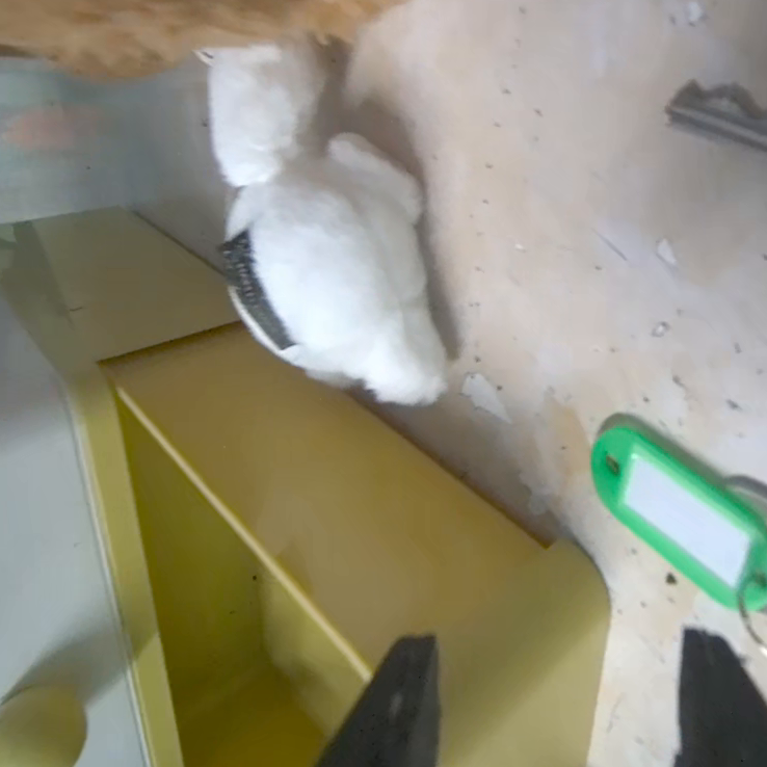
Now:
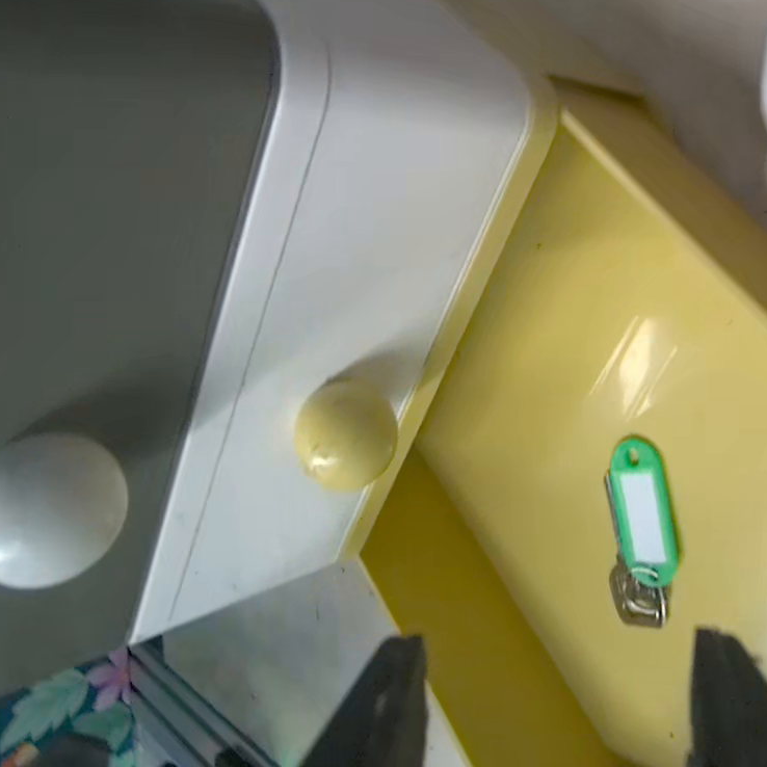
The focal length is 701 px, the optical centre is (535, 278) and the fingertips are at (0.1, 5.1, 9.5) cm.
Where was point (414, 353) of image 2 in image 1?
[101, 632]
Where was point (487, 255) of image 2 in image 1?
[121, 524]
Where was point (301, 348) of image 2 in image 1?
out of view
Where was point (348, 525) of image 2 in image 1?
out of view
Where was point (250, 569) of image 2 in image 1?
out of view
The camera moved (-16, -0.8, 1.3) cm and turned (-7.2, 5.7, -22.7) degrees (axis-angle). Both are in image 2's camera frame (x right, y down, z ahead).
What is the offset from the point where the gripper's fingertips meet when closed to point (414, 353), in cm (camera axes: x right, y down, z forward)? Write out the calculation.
In image 1: (101, 632)
Lens distortion: small
With the camera's turn undone = (101, 632) rotated by (7.2, -5.7, 22.7) degrees = (-74, 341)
Shift in x = -74 − 414 = -488 px
Pixels from centre = -74 − 535 = -609 px
Depth = (focal length × move right − pixels from centre × move ahead) / shift = (701 × (-16) − (-609) × 1.3) / (-488) = (-11216 − (-791.7)) / (-488) = -10424.3 / (-488) = 21.4 cm
Right of the camera = (x − centre x) × depth / focal length = (414 − 535) × 21.4 / 701 = -3.7 cm
Down from the camera = (y − centre y) × depth / focal length = (353 − 278) × 21.4 / 701 = 2.3 cm
From the fingertips = (right, down, depth) − fingertips = (-3.7, 2.3, 21.4) − (0.1, 5.1, 9.5) = (-3.8, -2.8, 11.9) cm
Is that point where the fingertips would close? no
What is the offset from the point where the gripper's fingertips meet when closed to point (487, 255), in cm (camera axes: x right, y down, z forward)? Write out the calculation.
In image 1: (121, 524)
Lens distortion: small
With the camera's turn undone = (121, 524) rotated by (7.2, -5.7, 22.7) degrees = (-18, 246)
Shift in x = -18 − 487 = -505 px
Pixels from centre = -18 − 535 = -553 px
Depth = (focal length × move right − pixels from centre × move ahead) / shift = (701 × (-16) − (-553) × 1.3) / (-505) = (-11216 − (-718.9)) / (-505) = -10497.1 / (-505) = 20.8 cm
Right of the camera = (x − centre x) × depth / focal length = (487 − 535) × 20.8 / 701 = -1.4 cm
Down from the camera = (y − centre y) × depth / focal length = (255 − 278) × 20.8 / 701 = -0.7 cm
From the fingertips = (right, down, depth) − fingertips = (-1.4, -0.7, 20.8) − (0.1, 5.1, 9.5) = (-1.5, -5.8, 11.3) cm
Is that point where the fingertips would close? no
